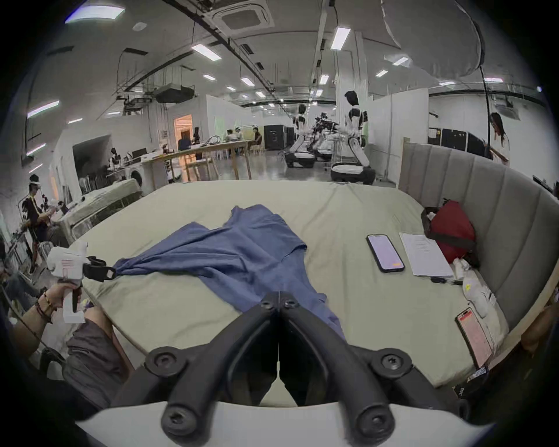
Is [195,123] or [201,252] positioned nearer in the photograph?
[201,252]

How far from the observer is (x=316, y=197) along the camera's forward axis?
2.720ft

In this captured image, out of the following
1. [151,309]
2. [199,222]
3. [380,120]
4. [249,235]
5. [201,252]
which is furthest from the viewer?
[380,120]

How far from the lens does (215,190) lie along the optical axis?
102.1cm

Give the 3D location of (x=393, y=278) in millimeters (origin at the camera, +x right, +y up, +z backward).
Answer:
(289, -139, -342)

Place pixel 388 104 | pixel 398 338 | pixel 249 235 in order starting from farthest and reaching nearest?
pixel 388 104, pixel 249 235, pixel 398 338

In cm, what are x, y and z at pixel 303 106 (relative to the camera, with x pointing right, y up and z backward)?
(55.2, 271.0, -318.9)

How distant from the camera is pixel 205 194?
0.953m

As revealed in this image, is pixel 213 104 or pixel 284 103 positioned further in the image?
pixel 284 103

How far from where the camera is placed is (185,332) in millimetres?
238

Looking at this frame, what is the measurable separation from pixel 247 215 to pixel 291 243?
25.6cm

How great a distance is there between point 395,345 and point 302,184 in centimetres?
97.0

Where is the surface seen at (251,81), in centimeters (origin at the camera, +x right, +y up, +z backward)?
(-127.1, 633.5, -547.7)

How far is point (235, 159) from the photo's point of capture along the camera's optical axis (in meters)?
1.940

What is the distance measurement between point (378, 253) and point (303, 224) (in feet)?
0.915

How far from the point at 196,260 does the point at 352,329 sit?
40.3cm

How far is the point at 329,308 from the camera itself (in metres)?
0.300

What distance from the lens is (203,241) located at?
19.44 inches

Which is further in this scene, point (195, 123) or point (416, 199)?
point (195, 123)

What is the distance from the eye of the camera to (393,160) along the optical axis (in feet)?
8.213

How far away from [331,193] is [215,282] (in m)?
0.758

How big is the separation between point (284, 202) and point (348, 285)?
521 mm

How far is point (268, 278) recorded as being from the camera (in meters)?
0.355
